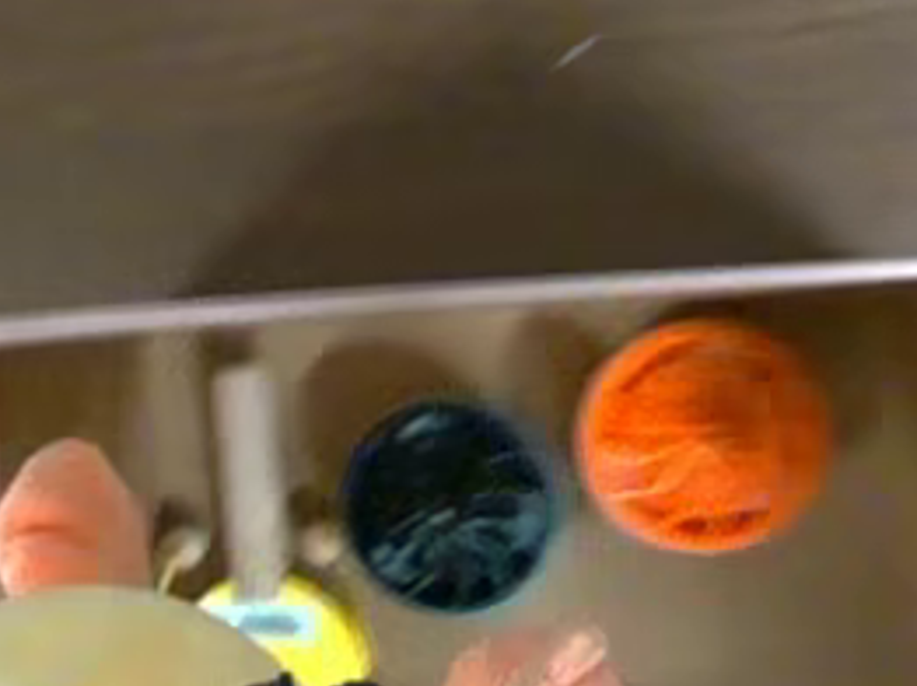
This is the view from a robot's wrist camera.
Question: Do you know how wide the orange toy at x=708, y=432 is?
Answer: 0.053 metres

